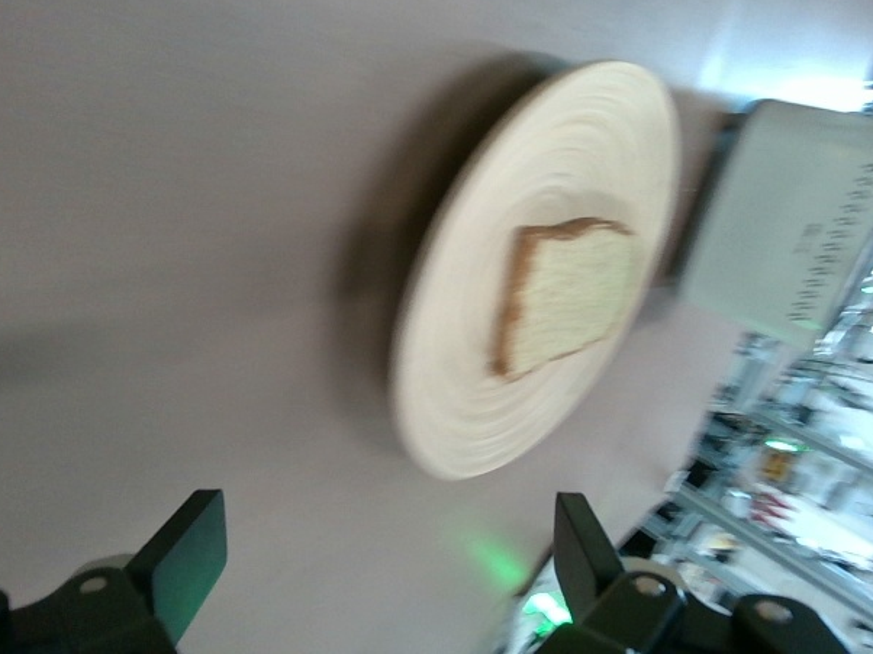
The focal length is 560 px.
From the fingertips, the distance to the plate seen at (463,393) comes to 230 millimetres.
